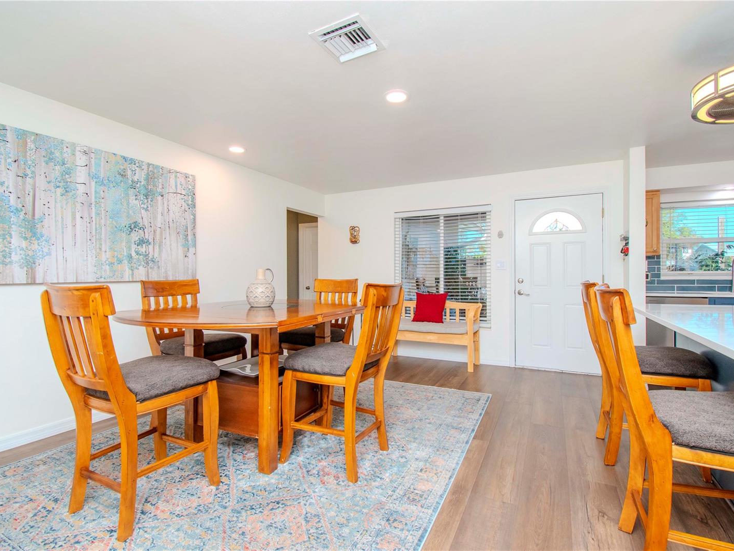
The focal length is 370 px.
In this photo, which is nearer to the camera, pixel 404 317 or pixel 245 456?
pixel 245 456

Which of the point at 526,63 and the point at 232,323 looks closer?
the point at 232,323

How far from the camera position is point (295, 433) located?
8.01ft

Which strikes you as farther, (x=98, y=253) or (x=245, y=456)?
(x=98, y=253)

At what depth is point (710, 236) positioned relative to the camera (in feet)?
14.0

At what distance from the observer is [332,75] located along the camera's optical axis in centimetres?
219

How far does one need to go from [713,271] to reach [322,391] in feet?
15.5

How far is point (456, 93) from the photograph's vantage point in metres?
2.40

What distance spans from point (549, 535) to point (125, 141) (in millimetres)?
3686

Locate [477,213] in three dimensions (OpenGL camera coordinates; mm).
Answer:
(1363, 770, -4574)

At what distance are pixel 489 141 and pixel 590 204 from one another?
1.56 metres

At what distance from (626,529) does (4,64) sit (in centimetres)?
388

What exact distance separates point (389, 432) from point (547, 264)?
9.33 ft

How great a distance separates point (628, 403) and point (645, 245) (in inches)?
135

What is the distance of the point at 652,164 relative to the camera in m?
3.96

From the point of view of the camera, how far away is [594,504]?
1676mm

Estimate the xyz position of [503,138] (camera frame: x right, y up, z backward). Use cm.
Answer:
(118, 119, -320)

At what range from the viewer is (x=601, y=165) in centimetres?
392

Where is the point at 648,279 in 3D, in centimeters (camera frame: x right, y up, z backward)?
(343, -5, -448)

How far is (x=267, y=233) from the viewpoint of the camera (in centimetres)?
436

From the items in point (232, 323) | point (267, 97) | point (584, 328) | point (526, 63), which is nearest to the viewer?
point (232, 323)

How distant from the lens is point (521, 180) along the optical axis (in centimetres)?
429

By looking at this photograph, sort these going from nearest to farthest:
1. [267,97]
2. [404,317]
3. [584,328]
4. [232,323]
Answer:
[232,323]
[267,97]
[584,328]
[404,317]
